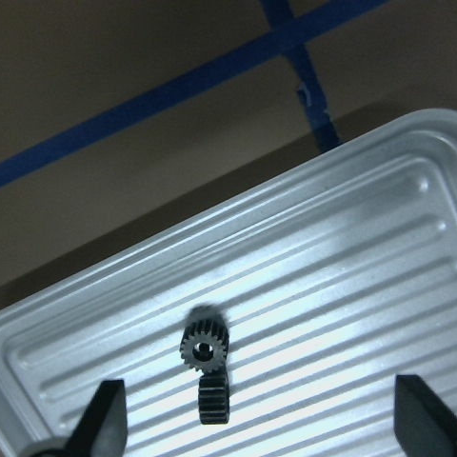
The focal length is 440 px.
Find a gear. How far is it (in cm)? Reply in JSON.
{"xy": [205, 345], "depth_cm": 19.9}
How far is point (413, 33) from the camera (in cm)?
17.1
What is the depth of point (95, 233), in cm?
20.1
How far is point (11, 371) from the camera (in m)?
0.219
